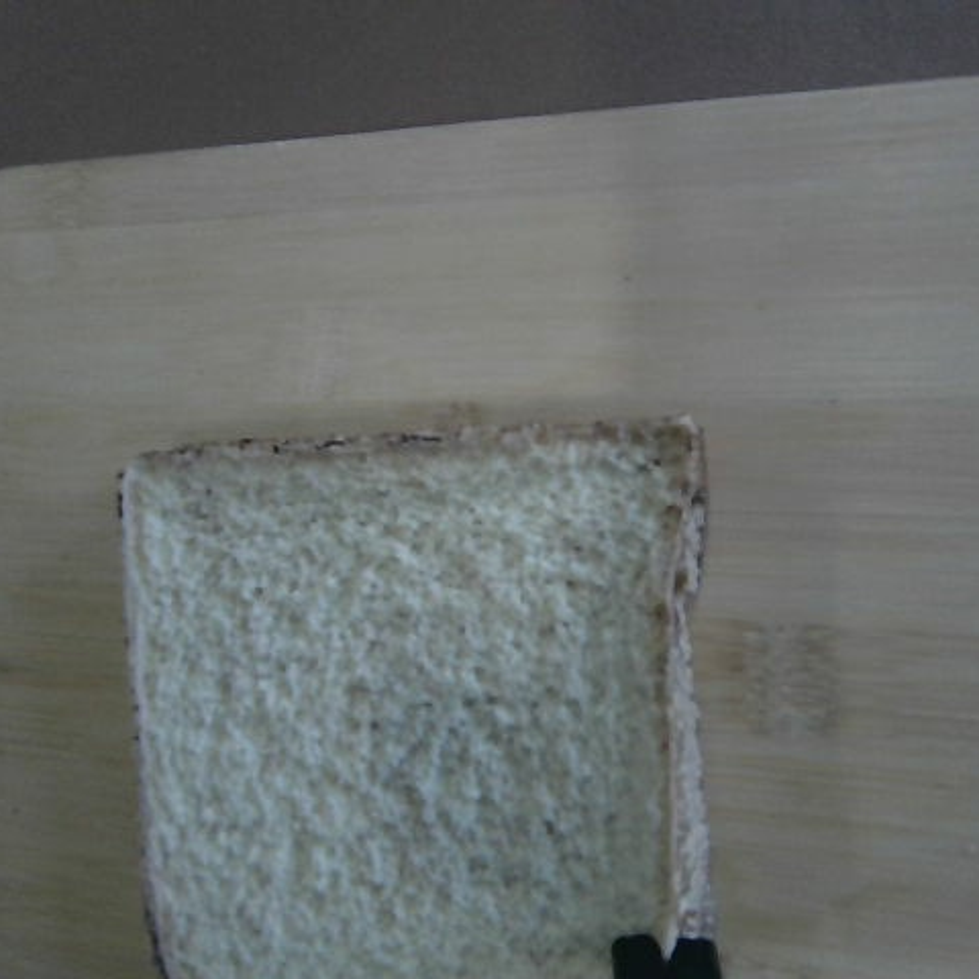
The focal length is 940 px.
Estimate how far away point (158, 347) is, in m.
0.20
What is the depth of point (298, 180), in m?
0.20
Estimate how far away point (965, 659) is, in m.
0.15
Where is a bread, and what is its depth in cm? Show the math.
Position in the image: (413, 661)
Edge pixels: (139, 722), (691, 695)
Apparent size = sqrt((691 - 139)**2 + (722 - 695)**2) = 553 px
True size ~ 7.9 cm
Depth = focal length * true size / apparent size = 940 * 7.9 / 553 = 13.4 cm
